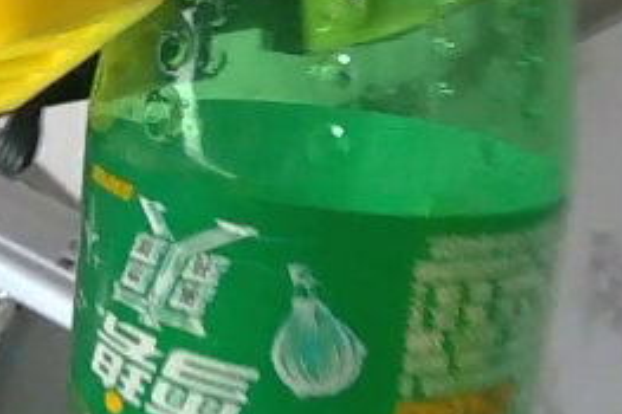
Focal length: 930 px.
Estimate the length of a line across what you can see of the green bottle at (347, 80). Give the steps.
Actual size ≈ 5.5 cm
Edges: (99, 67), (574, 93)
Size in the image = √((574 - 99)² + (93 - 67)²) = 476 px
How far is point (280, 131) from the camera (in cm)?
9.5
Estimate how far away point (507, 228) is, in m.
0.10
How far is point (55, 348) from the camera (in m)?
0.77
